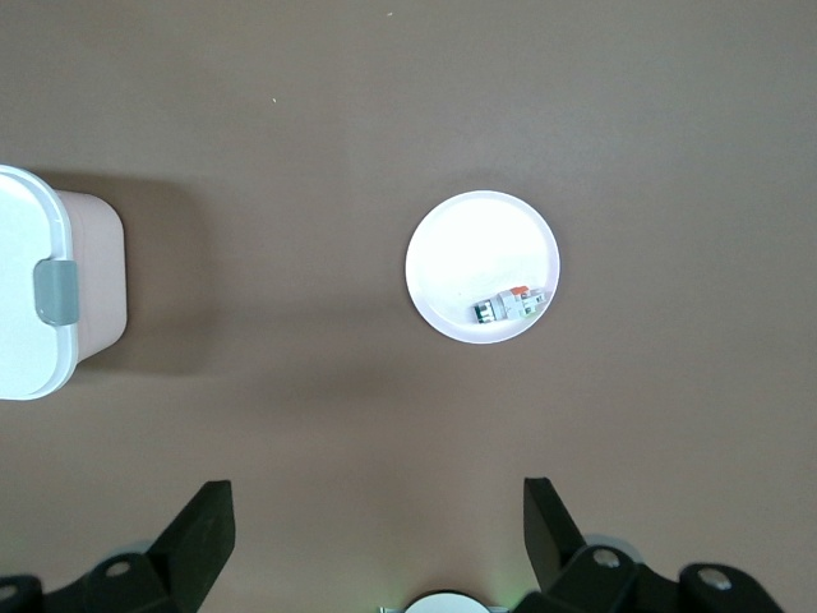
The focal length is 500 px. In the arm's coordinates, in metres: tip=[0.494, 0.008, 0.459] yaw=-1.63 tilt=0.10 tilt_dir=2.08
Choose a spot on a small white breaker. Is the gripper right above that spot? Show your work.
Small white breaker: at (509, 308)
Where the gripper would land: (428, 295)
Offset right in the image: about 0.096 m
Offset up in the image: about -0.011 m
Image right, in the arm's axes = (cos(yaw), sin(yaw)) = (cos(-1.63), sin(-1.63)) = (-0.059, -0.998)
Image up, in the arm's axes = (-sin(yaw), cos(yaw)) = (0.998, -0.059)
Move = offset right * image right + offset up * image up = 0.096 * (-0.059, -0.998) + (-0.011) * (0.998, -0.059) = (-0.017, -0.095) m
New position = tip + move = (0.494, 0.008) + (-0.017, -0.095) = (0.477, -0.087) m
Length of the move = sqrt((-0.017)^2 + (-0.095)^2) = 0.097 m
Lined up (within 0.02 m)? 0.097 >= 0.02, so no
